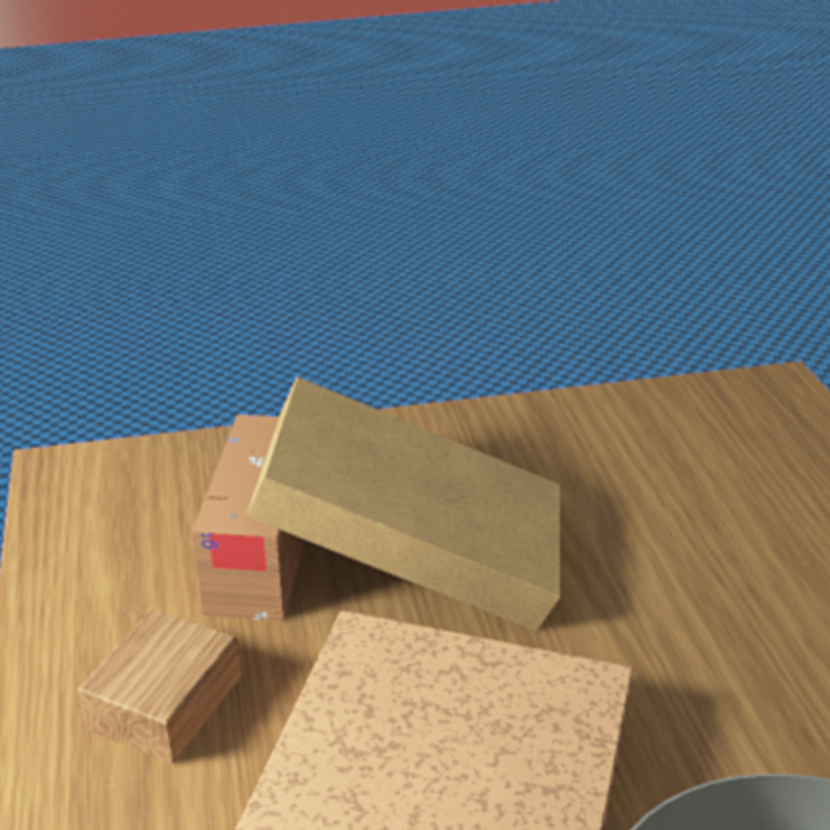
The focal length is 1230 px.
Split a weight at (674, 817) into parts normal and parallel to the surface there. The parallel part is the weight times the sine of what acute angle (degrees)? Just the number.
73
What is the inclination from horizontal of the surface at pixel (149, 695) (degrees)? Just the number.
0
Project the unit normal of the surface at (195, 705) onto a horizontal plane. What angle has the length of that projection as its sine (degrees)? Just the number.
89
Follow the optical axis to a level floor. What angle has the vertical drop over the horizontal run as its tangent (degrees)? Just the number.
33
